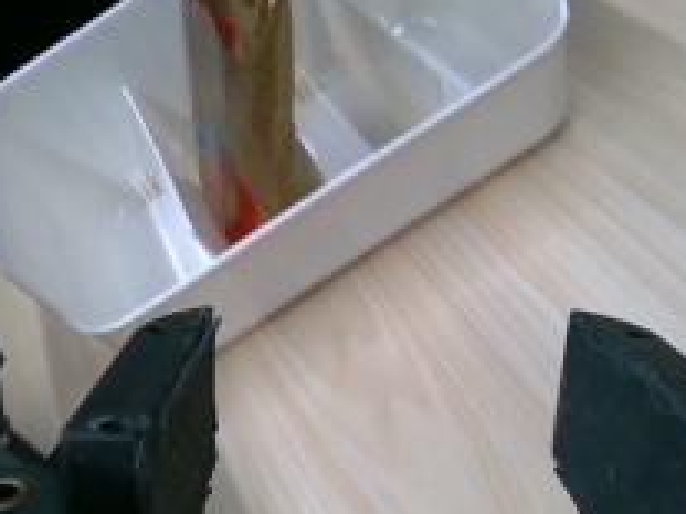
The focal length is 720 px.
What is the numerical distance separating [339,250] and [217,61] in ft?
0.281

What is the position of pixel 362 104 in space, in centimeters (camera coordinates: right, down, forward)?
(0.9, -7.5, 36.5)

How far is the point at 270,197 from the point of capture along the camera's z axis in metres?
0.283

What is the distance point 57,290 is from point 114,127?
0.112 metres

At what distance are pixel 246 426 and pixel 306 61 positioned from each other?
19.9 cm

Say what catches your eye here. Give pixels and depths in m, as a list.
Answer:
- packet (236, 61): 0.256 m
- bin (429, 144): 0.273 m

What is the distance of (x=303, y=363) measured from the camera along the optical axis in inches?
11.31

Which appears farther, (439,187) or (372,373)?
(439,187)

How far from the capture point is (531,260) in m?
0.277

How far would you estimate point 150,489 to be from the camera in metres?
0.069

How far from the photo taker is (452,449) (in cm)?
24.1

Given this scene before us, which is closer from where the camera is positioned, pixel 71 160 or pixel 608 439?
pixel 608 439

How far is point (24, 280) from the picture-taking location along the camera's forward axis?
0.258m

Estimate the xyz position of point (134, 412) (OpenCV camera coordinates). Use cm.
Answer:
(-2.2, 1.6, 7.3)

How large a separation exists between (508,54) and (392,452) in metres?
0.194

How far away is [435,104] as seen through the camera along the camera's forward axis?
29.1cm

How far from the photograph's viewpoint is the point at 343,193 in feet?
0.881

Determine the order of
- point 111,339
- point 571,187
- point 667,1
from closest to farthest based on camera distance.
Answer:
point 111,339
point 571,187
point 667,1
